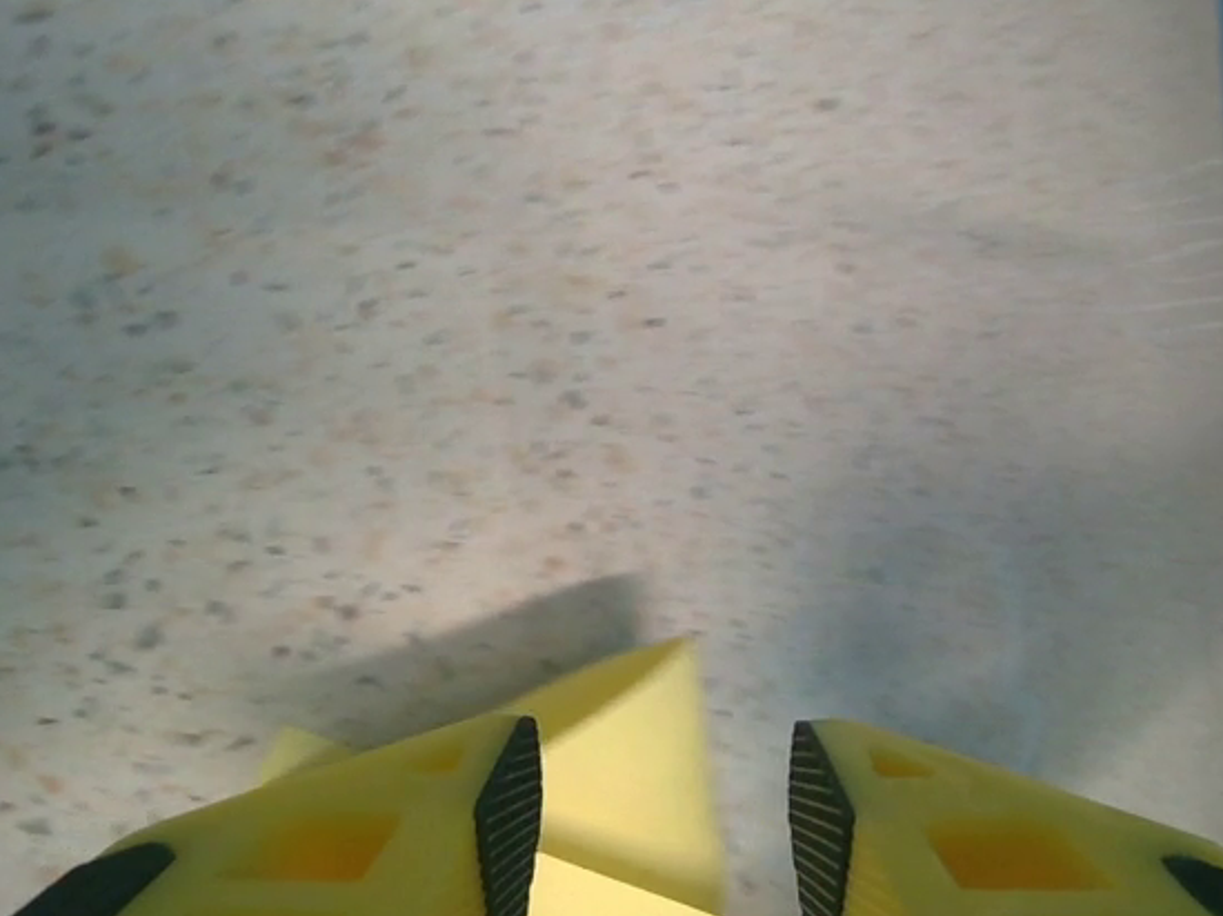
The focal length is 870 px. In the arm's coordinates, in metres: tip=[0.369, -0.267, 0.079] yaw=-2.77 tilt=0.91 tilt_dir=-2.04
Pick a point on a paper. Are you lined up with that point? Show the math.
Paper: pixel (621, 763)
Going straight down, the gripper lands at: (378, 671)
Gap right in the picture ≈ 0.040 m
Gap up in the picture ≈ -0.020 m
Picture right, in the arm's axes = (cos(yaw), sin(yaw)) = (cos(-2.77), sin(-2.77)) = (-0.932, -0.363)
Picture up, in the arm's axes = (-sin(yaw), cos(yaw)) = (0.363, -0.932)
Move = gap right * picture right + gap up * picture up = 0.040 * (-0.932, -0.363) + (-0.020) * (0.363, -0.932) = (-0.045, 0.004) m
New position = tip + move = (0.369, -0.267) + (-0.045, 0.004) = (0.324, -0.263) m
Length of the move = sqrt((-0.045)^2 + 0.004^2) = 0.045 m
Lined up (within 0.02 m)? 0.045 >= 0.02, so no
